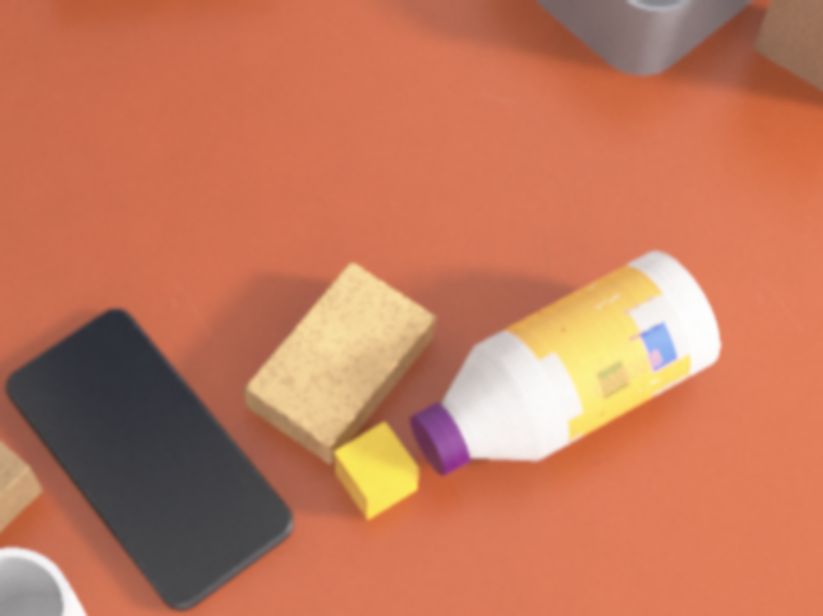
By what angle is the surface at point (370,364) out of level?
0°.
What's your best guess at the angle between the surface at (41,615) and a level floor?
0°.
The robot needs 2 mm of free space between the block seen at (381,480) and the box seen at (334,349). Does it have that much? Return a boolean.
True
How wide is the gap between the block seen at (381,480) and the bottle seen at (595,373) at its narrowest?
8 mm.
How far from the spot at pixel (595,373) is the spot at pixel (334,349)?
120 mm.
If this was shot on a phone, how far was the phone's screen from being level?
28°.
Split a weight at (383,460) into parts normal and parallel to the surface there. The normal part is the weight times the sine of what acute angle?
90°.
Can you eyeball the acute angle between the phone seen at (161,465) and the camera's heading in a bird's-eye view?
42°.
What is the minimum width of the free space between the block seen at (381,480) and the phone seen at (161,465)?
27 mm.
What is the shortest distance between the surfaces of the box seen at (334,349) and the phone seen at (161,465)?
16 mm.
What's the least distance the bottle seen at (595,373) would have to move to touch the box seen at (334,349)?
23 mm.
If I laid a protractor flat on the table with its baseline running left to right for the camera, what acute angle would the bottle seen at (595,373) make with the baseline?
31°.
